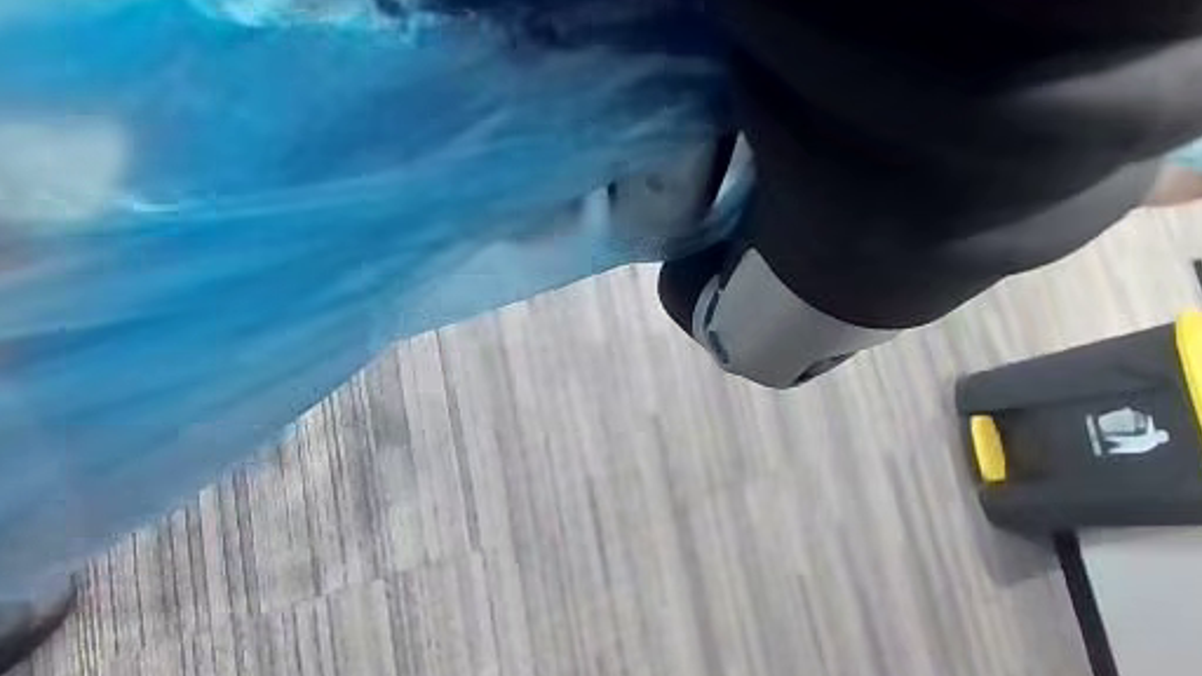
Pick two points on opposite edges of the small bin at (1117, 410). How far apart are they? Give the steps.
Physical size ~ 32.3 cm
Edge pixels: (1099, 344), (1150, 525)
Size in the image = sqrt((1150 - 1099)**2 + (525 - 344)**2) = 188 px
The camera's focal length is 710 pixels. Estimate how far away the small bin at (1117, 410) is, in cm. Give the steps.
Depth = focal length * physical size / size in the image = 710 * 32.3 / 188 = 122.0 cm
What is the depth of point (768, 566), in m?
0.919
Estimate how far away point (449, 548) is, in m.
0.673
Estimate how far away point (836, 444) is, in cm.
106.2
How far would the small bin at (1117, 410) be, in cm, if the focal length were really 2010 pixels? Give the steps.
Depth = focal length * physical size / size in the image = 2010 * 32.3 / 188 = 345.3 cm
